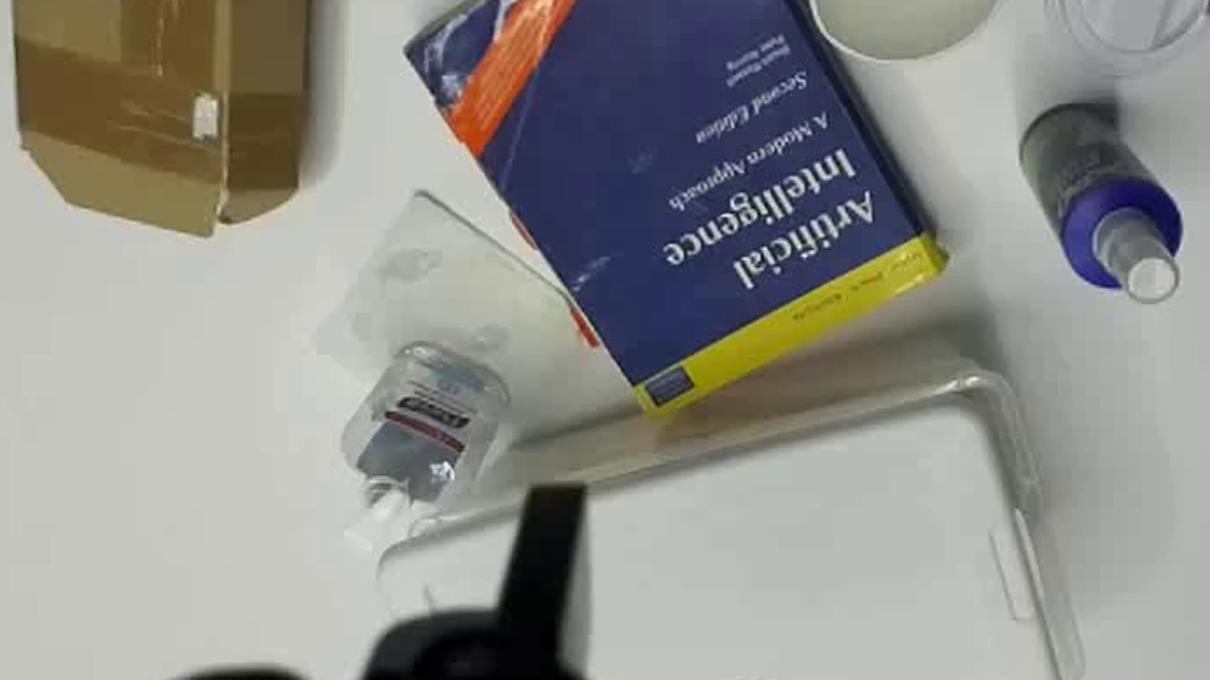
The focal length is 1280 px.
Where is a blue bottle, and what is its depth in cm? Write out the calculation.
Position in the image: (1098, 198)
Opposite edges: (1056, 233), (1153, 175)
Apparent span = sqrt((1153 - 1056)^2 + (233 - 175)^2) = 113 px
True span: about 4.6 cm
Distance from the camera = focal length * true span / apparent span = 1280 * 4.6 / 113 = 52.1 cm
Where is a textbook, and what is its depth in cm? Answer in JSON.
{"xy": [700, 131], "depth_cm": 64.8}
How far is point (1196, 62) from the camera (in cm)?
65.2
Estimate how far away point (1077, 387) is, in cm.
74.1
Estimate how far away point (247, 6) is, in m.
0.635
